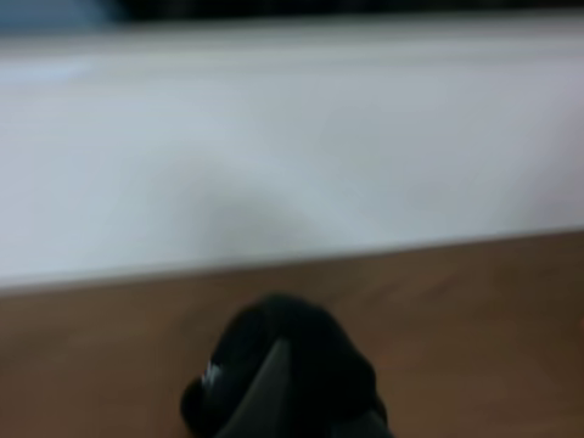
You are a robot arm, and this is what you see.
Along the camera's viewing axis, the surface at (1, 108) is 42.4 centimetres out.
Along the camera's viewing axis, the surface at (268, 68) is 43.6 centimetres out.
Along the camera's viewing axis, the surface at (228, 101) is 45.5 centimetres out.
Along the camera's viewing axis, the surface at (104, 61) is 42.1 centimetres out.
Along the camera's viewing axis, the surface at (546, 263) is 70.7 centimetres out.
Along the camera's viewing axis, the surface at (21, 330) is 61.1 centimetres out.
